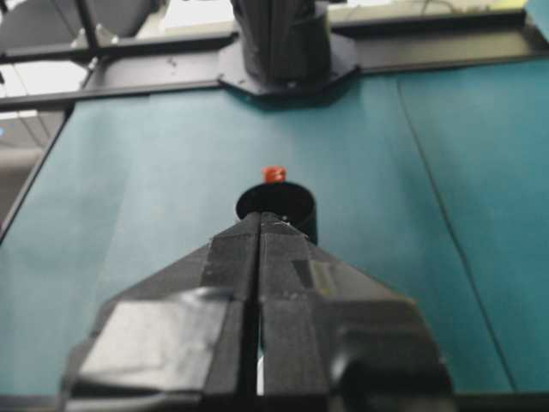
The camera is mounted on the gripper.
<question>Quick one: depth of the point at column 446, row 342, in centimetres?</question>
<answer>42</answer>
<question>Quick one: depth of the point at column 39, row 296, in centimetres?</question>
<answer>50</answer>
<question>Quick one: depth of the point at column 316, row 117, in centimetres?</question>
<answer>71</answer>
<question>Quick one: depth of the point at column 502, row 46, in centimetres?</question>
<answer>83</answer>
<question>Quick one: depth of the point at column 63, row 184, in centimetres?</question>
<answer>64</answer>
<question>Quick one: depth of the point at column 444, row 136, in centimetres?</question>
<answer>65</answer>
